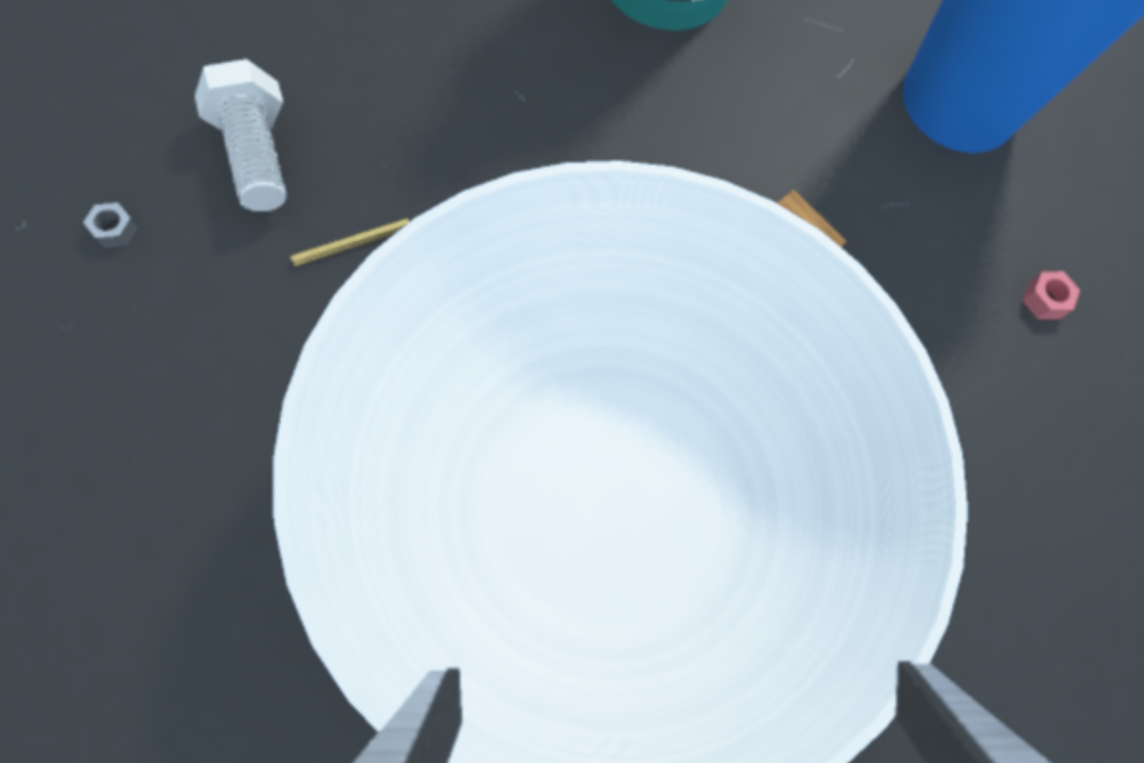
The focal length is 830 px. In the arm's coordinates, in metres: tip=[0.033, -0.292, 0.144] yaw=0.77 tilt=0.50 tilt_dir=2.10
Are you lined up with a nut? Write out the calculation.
Nut: at (103, 219)
Going straight down, the gripper lands at: (604, 699)
Error right in the image ≈ -0.172 m
Error up in the image ≈ 0.163 m
Image right, in the arm's axes = (cos(yaw), sin(yaw)) = (cos(0.77), sin(0.77)) = (0.718, 0.696)
Image up, in the arm's axes = (-sin(yaw), cos(yaw)) = (-0.696, 0.718)
Move = error right × image right + error up × image up = -0.172 × (0.718, 0.696) + 0.163 × (-0.696, 0.718) = (-0.237, -0.003) m
Target = tip + move = (0.033, -0.292) + (-0.237, -0.003) = (-0.204, -0.295) m
Distance to move = √((-0.237)² + (-0.003)²) = 0.237 m
Lined up (within 0.02 m)? 0.237 ≥ 0.02, so no
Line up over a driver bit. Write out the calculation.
Driver bit: at (350, 243)
Going straight down, the gripper lands at: (604, 699)
Error right in the image ≈ -0.088 m
Error up in the image ≈ 0.156 m
Image right, in the arm's axes = (cos(yaw), sin(yaw)) = (cos(0.77), sin(0.77)) = (0.718, 0.696)
Image up, in the arm's axes = (-sin(yaw), cos(yaw)) = (-0.696, 0.718)
Move = error right × image right + error up × image up = -0.088 × (0.718, 0.696) + 0.156 × (-0.696, 0.718) = (-0.172, 0.051) m
Target = tip + move = (0.033, -0.292) + (-0.172, 0.051) = (-0.139, -0.241) m
Distance to move = √((-0.172)² + 0.051²) = 0.179 m
Lined up before moving (within 0.02 m)? 0.179 ≥ 0.02, so no
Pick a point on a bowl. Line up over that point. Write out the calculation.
Bowl: at (621, 494)
Going straight down, the gripper lands at: (604, 699)
Error right in the image ≈ 0.008 m
Error up in the image ≈ 0.066 m
Image right, in the arm's axes = (cos(yaw), sin(yaw)) = (cos(0.77), sin(0.77)) = (0.718, 0.696)
Image up, in the arm's axes = (-sin(yaw), cos(yaw)) = (-0.696, 0.718)
Move = error right × image right + error up × image up = 0.008 × (0.718, 0.696) + 0.066 × (-0.696, 0.718) = (-0.040, 0.053) m
Target = tip + move = (0.033, -0.292) + (-0.040, 0.053) = (-0.007, -0.239) m
Distance to move = √((-0.040)² + 0.053²) = 0.066 m
Lined up before moving (within 0.02 m)? 0.066 ≥ 0.02, so no
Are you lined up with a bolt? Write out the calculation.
Bolt: at (245, 128)
Going straight down, the gripper lands at: (604, 699)
Error right in the image ≈ -0.123 m
Error up in the image ≈ 0.190 m
Image right, in the arm's axes = (cos(yaw), sin(yaw)) = (cos(0.77), sin(0.77)) = (0.718, 0.696)
Image up, in the arm's axes = (-sin(yaw), cos(yaw)) = (-0.696, 0.718)
Move = error right × image right + error up × image up = -0.123 × (0.718, 0.696) + 0.190 × (-0.696, 0.718) = (-0.221, 0.051) m
Target = tip + move = (0.033, -0.292) + (-0.221, 0.051) = (-0.188, -0.241) m
Distance to move = √((-0.221)² + 0.051²) = 0.227 m
Lined up (within 0.02 m)? 0.227 ≥ 0.02, so no
